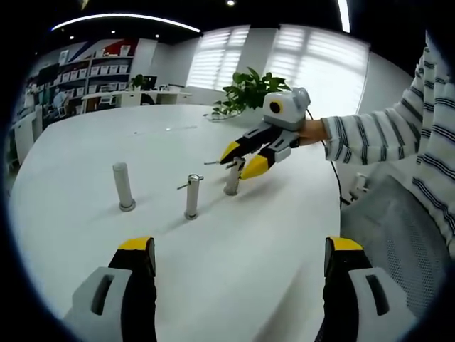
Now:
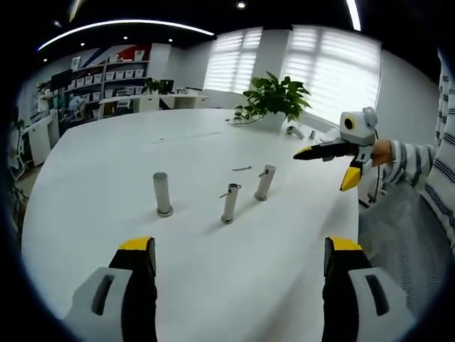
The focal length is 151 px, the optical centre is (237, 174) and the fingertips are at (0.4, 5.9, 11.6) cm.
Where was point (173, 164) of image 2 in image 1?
[143, 158]
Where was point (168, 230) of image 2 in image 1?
[129, 225]
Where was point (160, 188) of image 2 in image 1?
[120, 180]
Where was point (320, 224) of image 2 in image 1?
[300, 220]
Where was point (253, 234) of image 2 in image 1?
[220, 231]
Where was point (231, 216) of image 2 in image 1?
[195, 211]
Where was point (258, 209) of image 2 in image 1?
[227, 203]
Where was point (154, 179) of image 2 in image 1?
[114, 171]
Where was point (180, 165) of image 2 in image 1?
[149, 159]
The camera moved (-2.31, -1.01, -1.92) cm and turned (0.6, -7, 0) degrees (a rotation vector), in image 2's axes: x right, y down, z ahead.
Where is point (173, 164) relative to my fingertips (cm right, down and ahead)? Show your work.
In image 1: (143, 158)
Lens distortion: too large to triangulate
Depth ≈ 32.3 cm
Right of the camera ≈ -14.4 cm
Down from the camera ≈ -2.1 cm
Offset = (right, down, depth) - fingertips = (-14.4, -2.1, 32.3) - (0.4, 5.9, 11.6) = (-14.8, -8.0, 20.7) cm
Is that point where the fingertips would close? no
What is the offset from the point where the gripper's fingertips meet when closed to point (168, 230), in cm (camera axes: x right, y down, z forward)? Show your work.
In image 1: (129, 225)
Lens distortion: too large to triangulate
Depth ≈ 17.9 cm
Right of the camera ≈ -9.3 cm
Down from the camera ≈ 7.6 cm
Offset = (right, down, depth) - fingertips = (-9.3, 7.6, 17.9) - (0.4, 5.9, 11.6) = (-9.7, 1.7, 6.3) cm
Is that point where the fingertips would close? no
